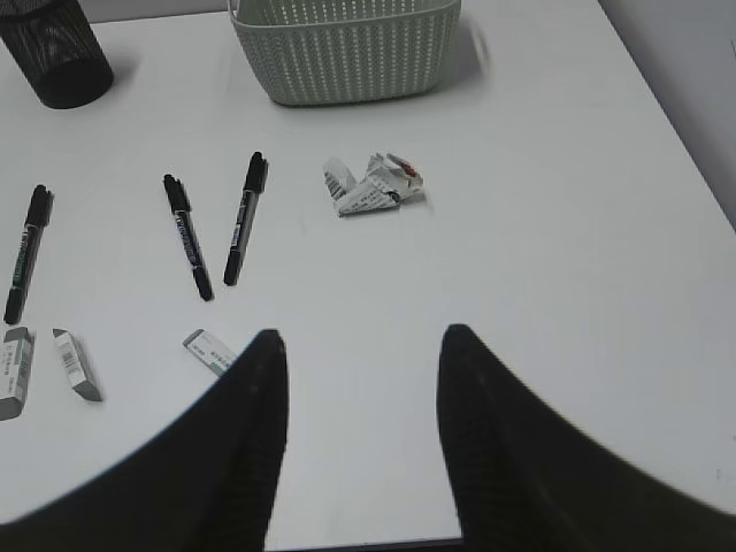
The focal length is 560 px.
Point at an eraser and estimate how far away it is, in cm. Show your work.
Position in the image: (209, 351)
Edge pixels: (200, 361), (218, 339)
Apparent size = sqrt((218 - 200)^2 + (361 - 339)^2) = 28 px
Physical size ≈ 1.8 cm
Distance = focal length * physical size / apparent size = 560 * 1.8 / 28 = 36.0 cm
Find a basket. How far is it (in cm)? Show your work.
Position in the image: (346, 52)
Edge pixels: (245, 53), (450, 53)
Apparent size = 450 - 245 = 205 px
Physical size ≈ 17.9 cm
Distance = focal length * physical size / apparent size = 560 * 17.9 / 205 = 48.9 cm
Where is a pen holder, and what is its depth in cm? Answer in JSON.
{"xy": [58, 52], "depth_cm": 54.0}
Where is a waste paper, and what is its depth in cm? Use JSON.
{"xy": [374, 185], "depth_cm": 44.0}
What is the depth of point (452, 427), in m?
0.107
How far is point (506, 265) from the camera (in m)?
0.403
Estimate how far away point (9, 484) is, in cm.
33.8
